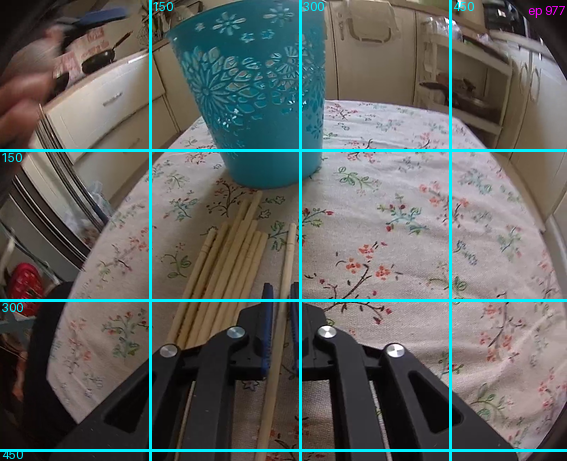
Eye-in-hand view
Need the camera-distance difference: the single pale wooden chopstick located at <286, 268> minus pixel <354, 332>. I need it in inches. approx. 1.3 inches
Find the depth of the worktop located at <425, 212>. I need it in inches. approx. 6.0 inches
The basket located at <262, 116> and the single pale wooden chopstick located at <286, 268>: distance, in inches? approx. 4.2 inches
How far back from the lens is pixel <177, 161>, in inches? approx. 10.2 inches
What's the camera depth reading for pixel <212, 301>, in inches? approx. 5.2 inches
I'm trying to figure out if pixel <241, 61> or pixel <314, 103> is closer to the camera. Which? pixel <241, 61>
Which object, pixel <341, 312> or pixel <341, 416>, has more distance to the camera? pixel <341, 312>
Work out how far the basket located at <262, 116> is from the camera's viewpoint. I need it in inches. approx. 5.4 inches
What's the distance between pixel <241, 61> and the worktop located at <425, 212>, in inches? approx. 6.9 inches
